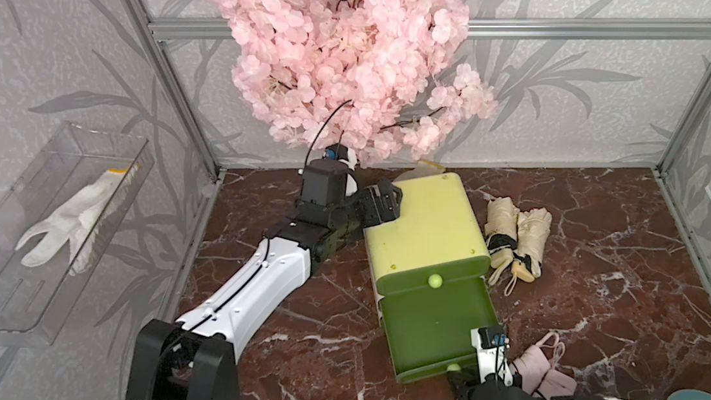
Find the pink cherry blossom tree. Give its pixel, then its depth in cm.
(360, 48), 71.3 cm
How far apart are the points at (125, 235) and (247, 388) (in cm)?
38.1
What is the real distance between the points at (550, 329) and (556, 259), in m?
0.173
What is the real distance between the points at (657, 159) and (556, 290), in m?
0.520
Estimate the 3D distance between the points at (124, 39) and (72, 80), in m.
0.173
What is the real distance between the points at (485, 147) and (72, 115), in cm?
87.1
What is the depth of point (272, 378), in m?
0.885
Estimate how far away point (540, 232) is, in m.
1.051
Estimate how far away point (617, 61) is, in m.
1.049
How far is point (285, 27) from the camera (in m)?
0.646
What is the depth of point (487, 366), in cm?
70.4
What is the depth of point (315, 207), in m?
0.680
